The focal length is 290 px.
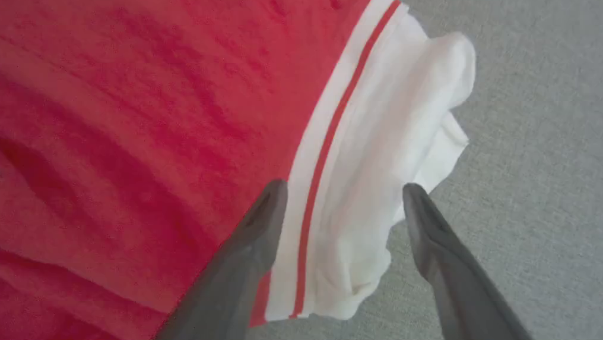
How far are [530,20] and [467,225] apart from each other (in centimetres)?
12.6

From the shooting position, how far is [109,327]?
0.383ft

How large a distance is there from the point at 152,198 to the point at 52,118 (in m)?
0.049

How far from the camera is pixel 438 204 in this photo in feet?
0.447

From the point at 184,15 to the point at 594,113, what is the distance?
8.77 inches

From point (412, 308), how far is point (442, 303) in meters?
0.072

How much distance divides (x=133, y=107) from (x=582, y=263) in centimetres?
23.2

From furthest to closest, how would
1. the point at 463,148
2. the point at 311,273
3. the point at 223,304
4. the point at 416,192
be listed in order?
1. the point at 463,148
2. the point at 311,273
3. the point at 416,192
4. the point at 223,304

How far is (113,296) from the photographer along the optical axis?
0.119 m

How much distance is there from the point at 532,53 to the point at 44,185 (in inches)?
9.52

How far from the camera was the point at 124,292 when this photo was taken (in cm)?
11.7

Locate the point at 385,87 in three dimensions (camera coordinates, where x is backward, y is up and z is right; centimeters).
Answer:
(-11.7, 3.4, 3.5)

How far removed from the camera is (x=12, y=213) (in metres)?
0.117

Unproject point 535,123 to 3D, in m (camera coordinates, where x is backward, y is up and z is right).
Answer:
(-0.143, 0.025, 0.127)

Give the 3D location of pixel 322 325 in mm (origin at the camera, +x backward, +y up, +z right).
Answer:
(-132, -69, 10)

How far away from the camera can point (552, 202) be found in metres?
0.140

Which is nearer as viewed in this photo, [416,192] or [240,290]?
[240,290]

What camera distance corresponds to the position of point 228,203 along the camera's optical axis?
122mm

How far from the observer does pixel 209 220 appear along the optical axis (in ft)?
0.395

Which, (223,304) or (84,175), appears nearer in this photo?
(223,304)

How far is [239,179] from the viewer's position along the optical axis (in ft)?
0.404

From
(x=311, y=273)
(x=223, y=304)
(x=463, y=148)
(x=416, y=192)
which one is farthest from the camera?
(x=463, y=148)

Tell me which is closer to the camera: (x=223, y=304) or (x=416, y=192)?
(x=223, y=304)
